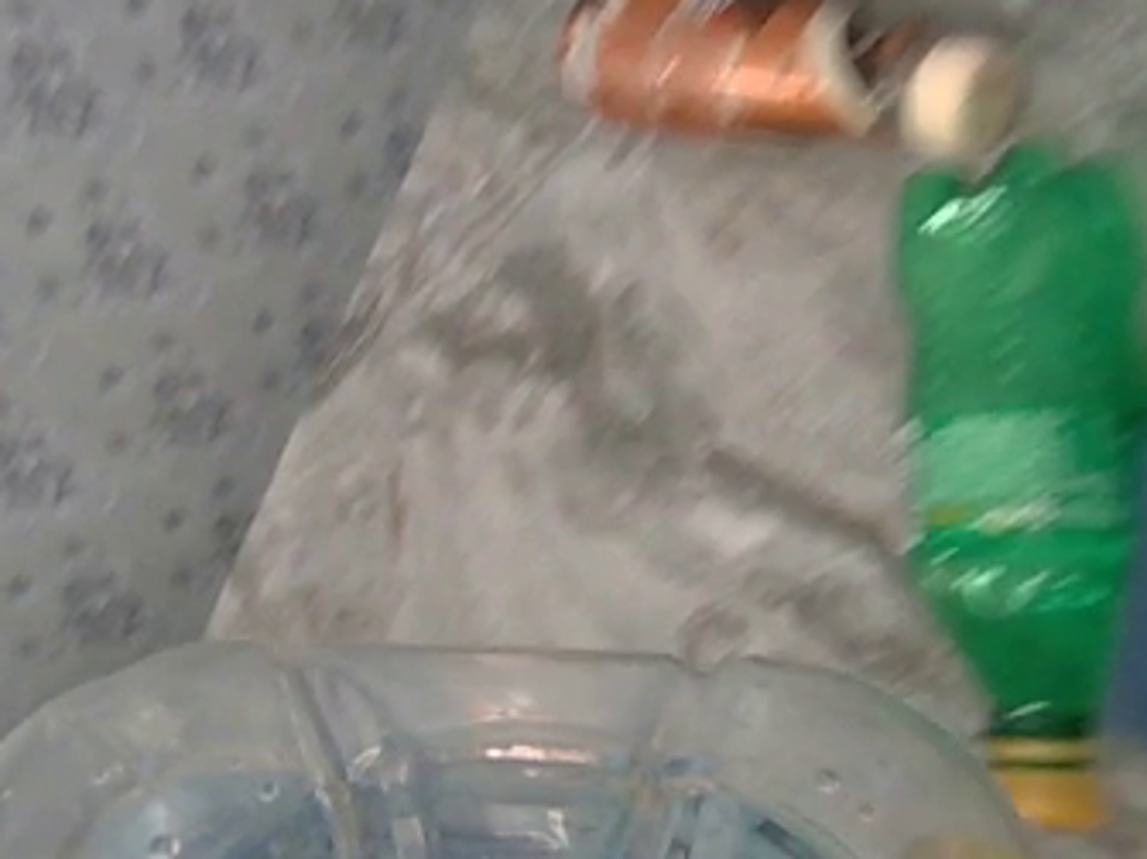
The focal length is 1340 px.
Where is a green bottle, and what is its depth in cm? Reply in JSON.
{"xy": [1022, 265], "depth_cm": 31.6}
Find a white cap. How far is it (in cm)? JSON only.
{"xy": [960, 111], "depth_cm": 39.2}
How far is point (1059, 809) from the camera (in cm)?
30.4
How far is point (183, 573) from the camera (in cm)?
72.5
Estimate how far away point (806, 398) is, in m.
0.433
